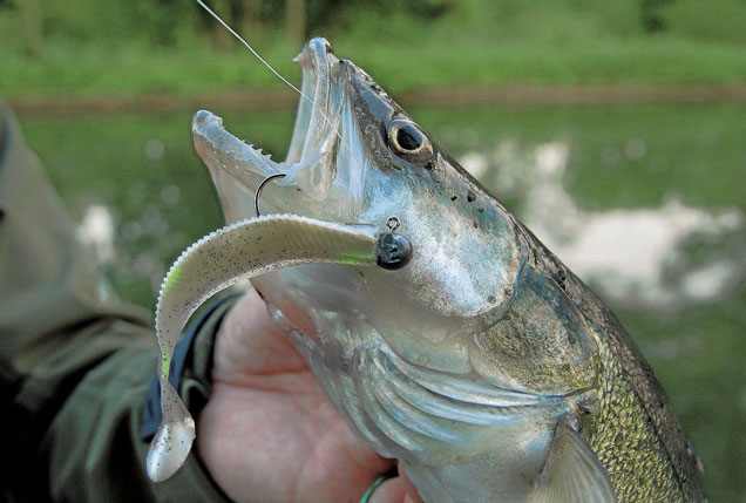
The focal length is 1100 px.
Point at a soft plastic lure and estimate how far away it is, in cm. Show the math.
Location: (234, 269)
Endpoints: (147, 459), (327, 222)
Size in pixels = sqrt((327 - 147)**2 + (459 - 222)**2) = 298 px
Real size ~ 9.3 cm
Distance from the camera = focal length * real size / size in pixels = 1100 * 9.3 / 298 = 34.3 cm
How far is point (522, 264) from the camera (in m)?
0.396
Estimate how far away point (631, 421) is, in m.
0.413
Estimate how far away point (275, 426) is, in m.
0.503
